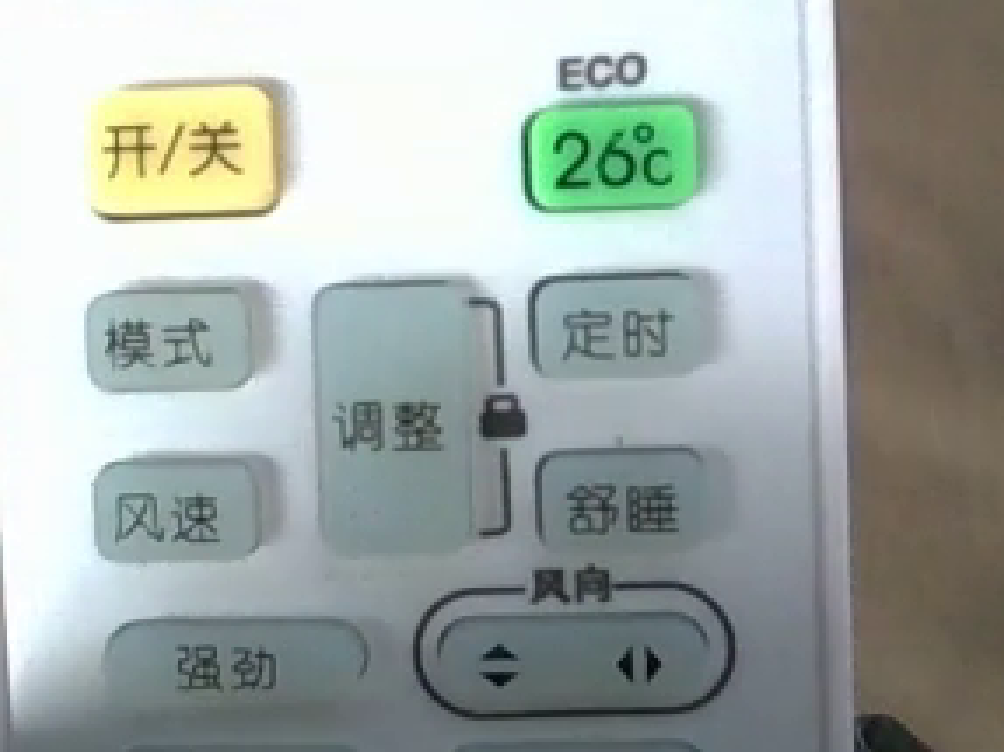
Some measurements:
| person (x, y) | Not visible. |
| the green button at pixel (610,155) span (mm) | 10 |
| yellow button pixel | (183,155) |
